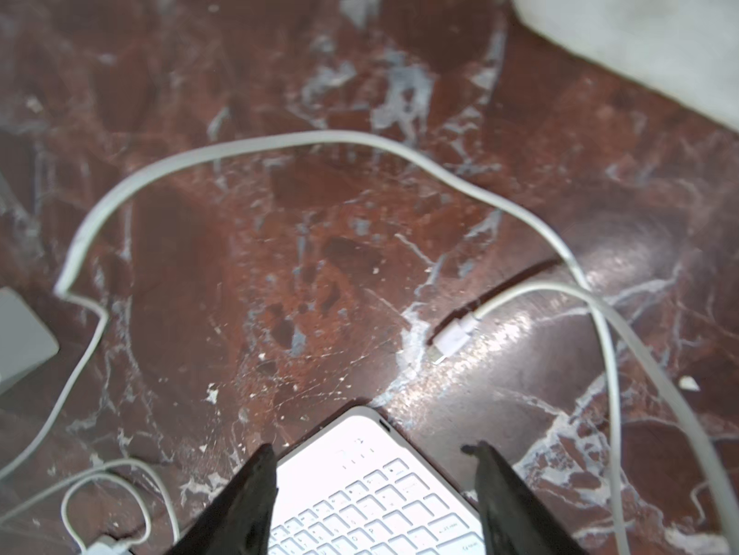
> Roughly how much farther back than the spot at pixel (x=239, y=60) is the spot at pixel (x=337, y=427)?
~51 millimetres
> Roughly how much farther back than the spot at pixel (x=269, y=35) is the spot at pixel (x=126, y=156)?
~32 millimetres
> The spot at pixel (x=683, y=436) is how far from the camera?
~136 millimetres
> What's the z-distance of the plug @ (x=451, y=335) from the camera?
~141 millimetres
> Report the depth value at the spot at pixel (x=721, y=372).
~123 millimetres
